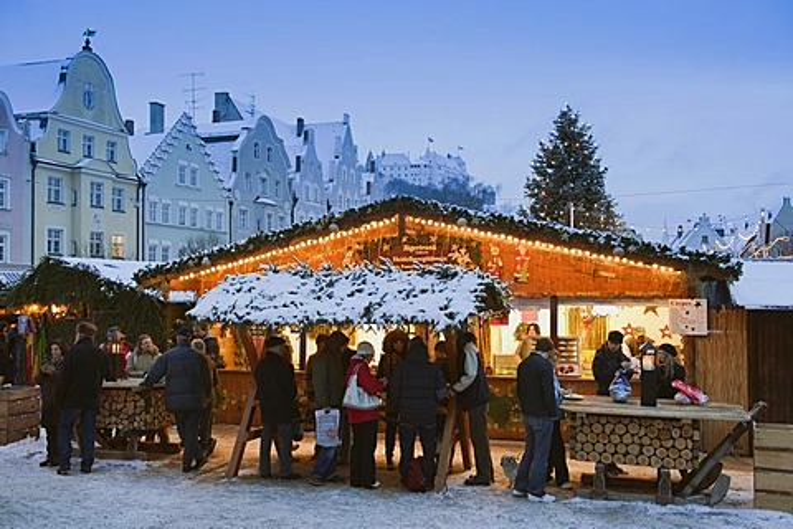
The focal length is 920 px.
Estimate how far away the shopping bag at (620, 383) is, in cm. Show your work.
Endpoints: (621, 368), (620, 402)
Actual size ≈ 34.4 cm
Size in the image = √((621 − 620)² + (402 − 368)²) = 34 px
Depth = focal length × actual size / size in the image = 920 × 34.4 / 34 = 930.8 cm
